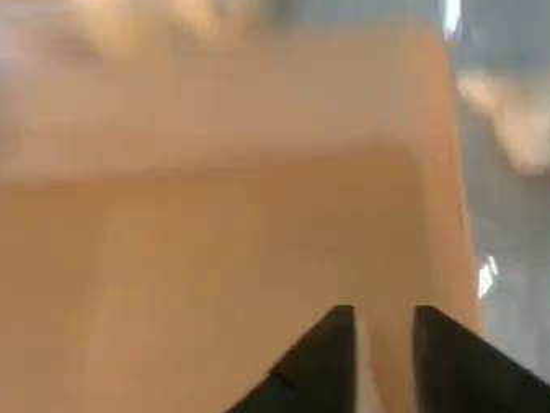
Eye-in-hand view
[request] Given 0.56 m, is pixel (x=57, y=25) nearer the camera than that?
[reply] yes
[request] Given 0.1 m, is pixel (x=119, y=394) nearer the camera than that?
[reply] no
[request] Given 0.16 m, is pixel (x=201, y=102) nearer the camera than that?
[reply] no
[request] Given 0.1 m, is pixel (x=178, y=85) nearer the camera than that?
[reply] no
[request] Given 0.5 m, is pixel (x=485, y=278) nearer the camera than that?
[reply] yes
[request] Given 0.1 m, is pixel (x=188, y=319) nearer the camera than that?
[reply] no
